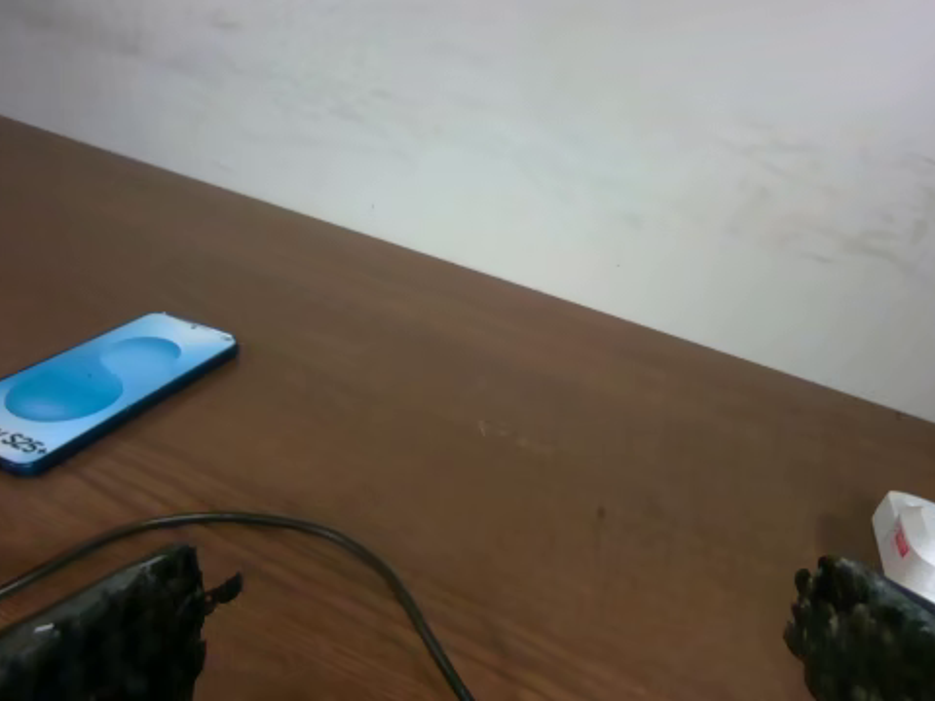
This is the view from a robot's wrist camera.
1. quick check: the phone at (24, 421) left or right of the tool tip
left
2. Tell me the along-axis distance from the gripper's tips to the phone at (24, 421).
21.0 cm
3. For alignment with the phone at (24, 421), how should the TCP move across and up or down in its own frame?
left 25.7 cm, down 10.0 cm
